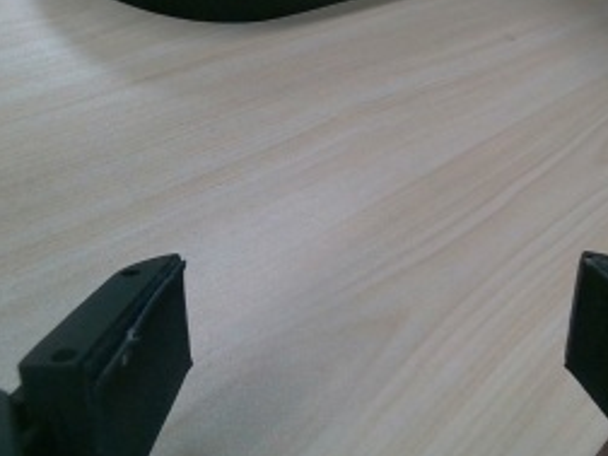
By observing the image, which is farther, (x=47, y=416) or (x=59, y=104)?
(x=59, y=104)

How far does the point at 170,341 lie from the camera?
90mm

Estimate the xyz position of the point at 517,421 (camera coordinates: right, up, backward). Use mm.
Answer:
(66, -59, -155)

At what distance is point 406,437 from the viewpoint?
14.5 cm

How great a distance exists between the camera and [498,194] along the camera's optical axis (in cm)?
20.5

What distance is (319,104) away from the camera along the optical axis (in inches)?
8.16

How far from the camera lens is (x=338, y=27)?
23.7 cm

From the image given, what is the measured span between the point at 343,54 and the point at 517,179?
91 mm

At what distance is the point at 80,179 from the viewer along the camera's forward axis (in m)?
0.165

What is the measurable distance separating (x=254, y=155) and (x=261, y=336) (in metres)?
0.067

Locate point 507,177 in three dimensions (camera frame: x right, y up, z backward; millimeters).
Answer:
(84, 21, -212)

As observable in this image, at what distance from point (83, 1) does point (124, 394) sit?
0.595 ft

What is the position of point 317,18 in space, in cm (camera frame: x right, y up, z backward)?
(0.6, 9.3, -23.6)

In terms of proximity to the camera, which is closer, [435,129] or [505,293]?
[505,293]

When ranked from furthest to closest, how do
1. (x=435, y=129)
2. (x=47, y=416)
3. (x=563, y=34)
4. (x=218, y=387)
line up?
(x=563, y=34) → (x=435, y=129) → (x=218, y=387) → (x=47, y=416)

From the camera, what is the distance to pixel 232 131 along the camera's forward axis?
18.9 centimetres

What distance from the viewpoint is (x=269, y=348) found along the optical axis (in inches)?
5.89

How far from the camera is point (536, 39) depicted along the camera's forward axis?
27.4 centimetres

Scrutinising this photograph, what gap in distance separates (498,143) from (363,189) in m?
0.073

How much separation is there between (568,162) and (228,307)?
16.5 centimetres

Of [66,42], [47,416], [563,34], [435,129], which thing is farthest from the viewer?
[563,34]

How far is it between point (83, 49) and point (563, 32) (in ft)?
0.803

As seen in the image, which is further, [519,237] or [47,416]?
[519,237]
